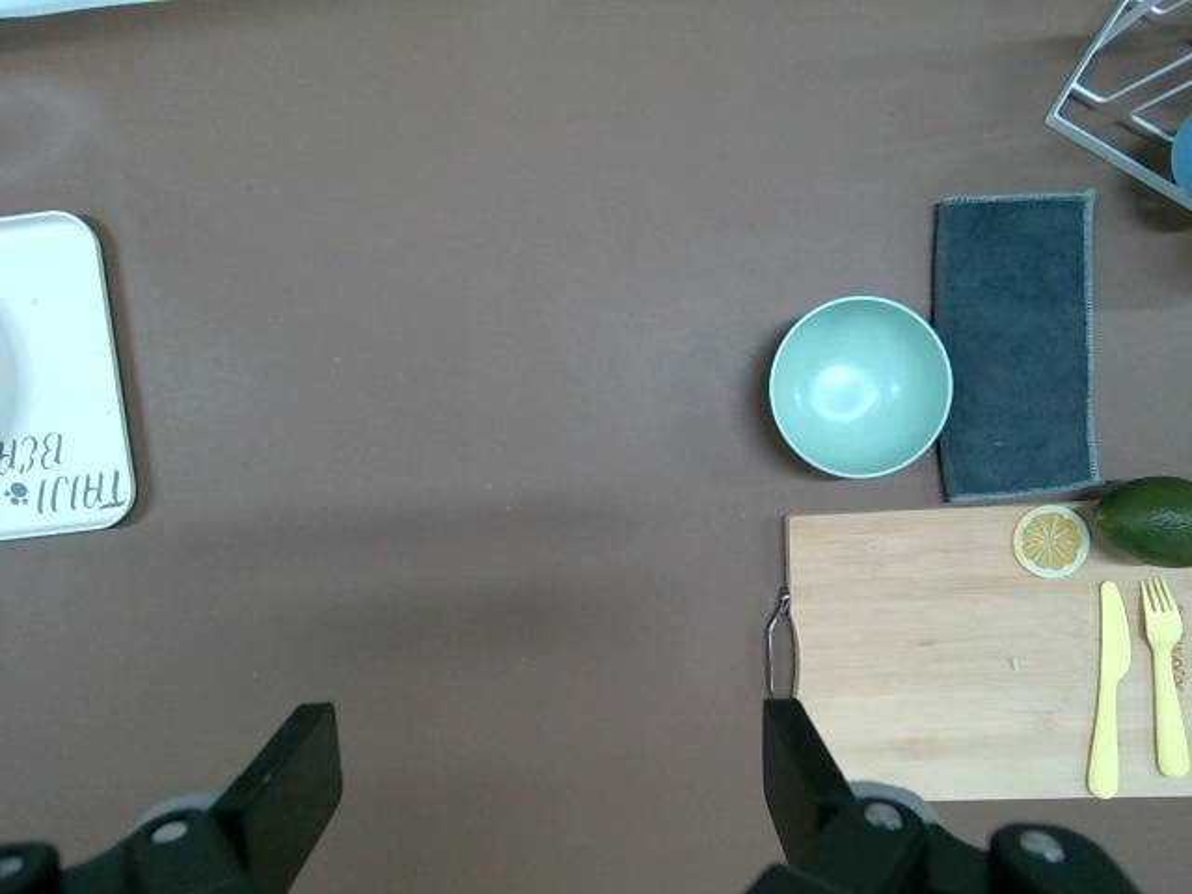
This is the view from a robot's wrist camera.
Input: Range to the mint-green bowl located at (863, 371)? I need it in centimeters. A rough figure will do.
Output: 56 centimeters
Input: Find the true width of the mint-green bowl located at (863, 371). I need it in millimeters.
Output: 131 millimeters
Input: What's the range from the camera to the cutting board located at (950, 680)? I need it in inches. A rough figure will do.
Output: 22 inches
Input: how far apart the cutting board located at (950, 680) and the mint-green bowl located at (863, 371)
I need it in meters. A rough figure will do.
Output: 0.26 meters
